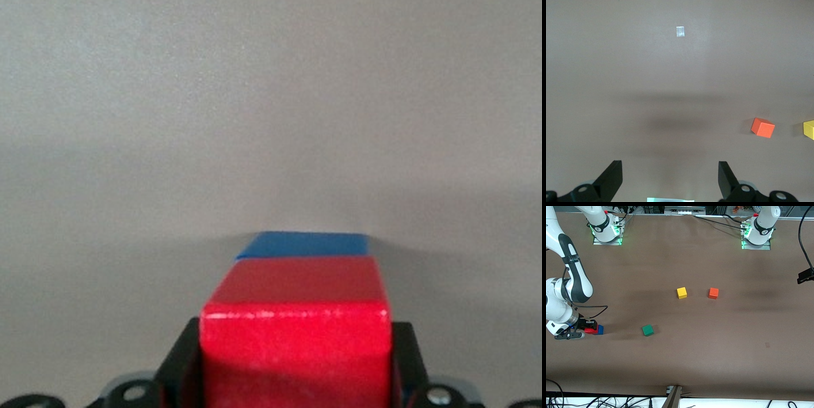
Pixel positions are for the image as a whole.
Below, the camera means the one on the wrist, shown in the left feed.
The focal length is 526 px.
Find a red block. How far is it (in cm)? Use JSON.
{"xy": [294, 366], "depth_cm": 13.6}
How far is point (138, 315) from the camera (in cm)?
24.3
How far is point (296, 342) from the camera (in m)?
0.136
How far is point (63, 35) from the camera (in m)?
0.238
